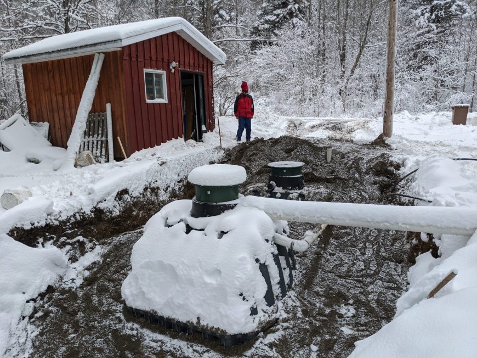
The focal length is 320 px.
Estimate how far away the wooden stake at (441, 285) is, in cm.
200.2
